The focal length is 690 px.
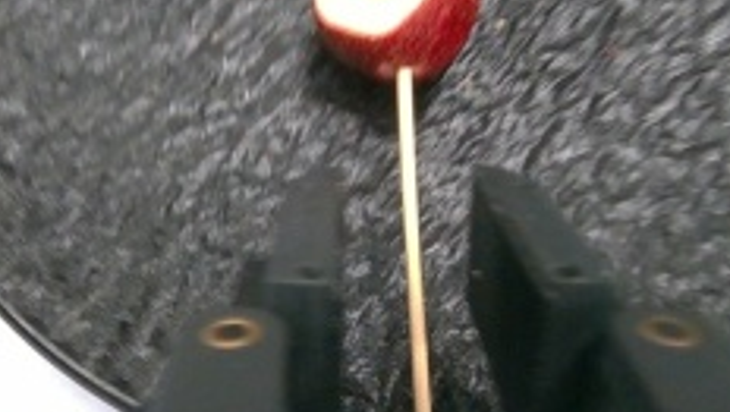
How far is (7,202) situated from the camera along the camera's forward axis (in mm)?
114

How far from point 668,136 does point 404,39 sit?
0.202 ft

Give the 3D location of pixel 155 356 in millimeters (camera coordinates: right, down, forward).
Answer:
(-34, 24, 110)

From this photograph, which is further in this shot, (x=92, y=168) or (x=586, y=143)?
(x=586, y=143)

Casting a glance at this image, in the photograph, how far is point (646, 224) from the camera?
13.7cm

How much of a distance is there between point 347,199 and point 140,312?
4.4 cm

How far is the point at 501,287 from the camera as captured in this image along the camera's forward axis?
0.287 ft

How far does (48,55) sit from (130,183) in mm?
31

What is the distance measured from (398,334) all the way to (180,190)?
48 millimetres

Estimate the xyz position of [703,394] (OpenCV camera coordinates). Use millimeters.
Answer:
(30, 17, 62)

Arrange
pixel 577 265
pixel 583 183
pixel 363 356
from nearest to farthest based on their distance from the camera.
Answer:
1. pixel 577 265
2. pixel 363 356
3. pixel 583 183

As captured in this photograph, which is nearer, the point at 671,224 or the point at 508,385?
the point at 508,385

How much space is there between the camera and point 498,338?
0.089 meters

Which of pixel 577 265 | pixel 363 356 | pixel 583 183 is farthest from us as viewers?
pixel 583 183

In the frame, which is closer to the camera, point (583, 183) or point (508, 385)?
point (508, 385)

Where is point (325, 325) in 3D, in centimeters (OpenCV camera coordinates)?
(-0.4, 1.3, 7.5)

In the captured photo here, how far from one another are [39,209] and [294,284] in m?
0.065

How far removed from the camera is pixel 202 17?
0.463 ft

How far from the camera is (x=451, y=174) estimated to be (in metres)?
0.139

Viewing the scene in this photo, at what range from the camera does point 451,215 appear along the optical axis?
0.135 meters

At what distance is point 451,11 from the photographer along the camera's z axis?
127 mm

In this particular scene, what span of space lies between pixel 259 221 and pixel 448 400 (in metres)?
0.046

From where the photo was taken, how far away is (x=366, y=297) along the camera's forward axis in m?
0.125
